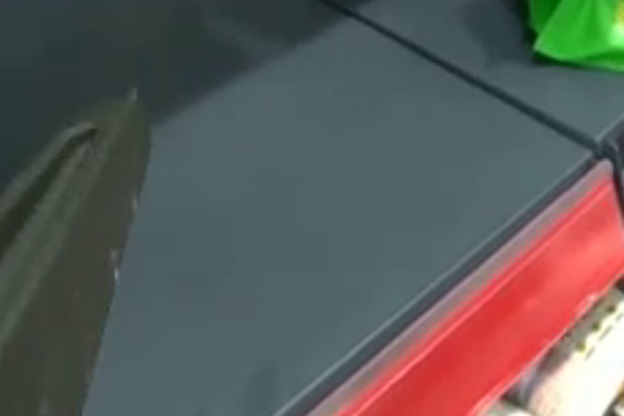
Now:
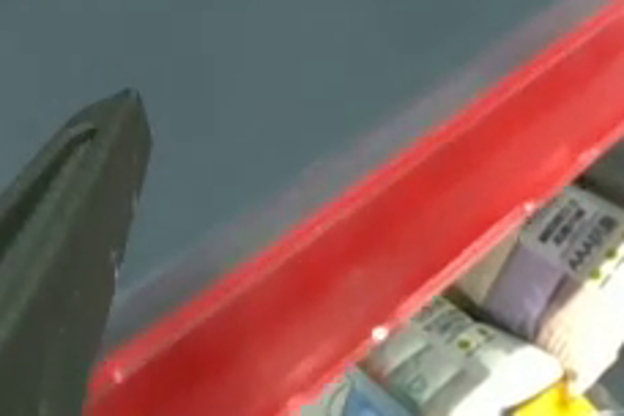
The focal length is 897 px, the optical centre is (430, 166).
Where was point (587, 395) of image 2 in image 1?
out of view
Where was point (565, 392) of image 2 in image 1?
out of view
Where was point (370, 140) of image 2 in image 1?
[388, 339]
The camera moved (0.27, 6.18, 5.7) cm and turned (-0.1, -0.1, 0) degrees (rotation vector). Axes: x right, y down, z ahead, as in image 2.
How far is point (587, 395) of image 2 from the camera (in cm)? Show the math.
In image 1: out of view, so can't triangulate
Depth ≈ 64.1 cm
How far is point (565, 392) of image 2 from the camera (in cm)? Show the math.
In image 1: out of view, so can't triangulate
Depth ≈ 63.2 cm
